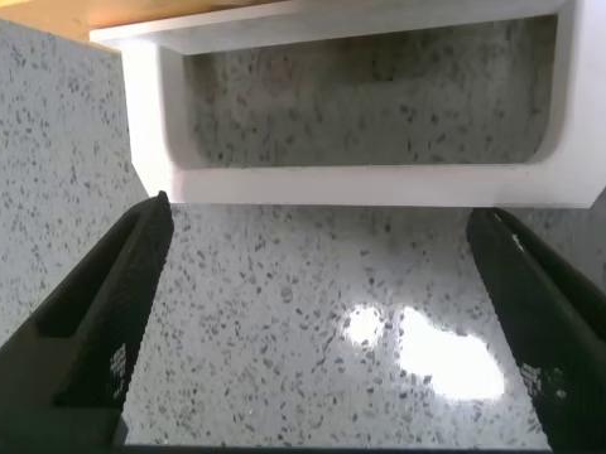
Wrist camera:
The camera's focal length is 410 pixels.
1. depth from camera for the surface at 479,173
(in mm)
The surface at 479,173 sits about 117 mm away.
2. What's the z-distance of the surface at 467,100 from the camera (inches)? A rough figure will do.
It's roughly 6 in from the lens.
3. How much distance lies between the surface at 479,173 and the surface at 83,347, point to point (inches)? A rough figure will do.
The distance is about 4 in.
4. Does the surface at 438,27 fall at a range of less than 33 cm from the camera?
Yes
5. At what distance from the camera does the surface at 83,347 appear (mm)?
Maybe 69 mm.
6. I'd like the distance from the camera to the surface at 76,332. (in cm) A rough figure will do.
7 cm, roughly.
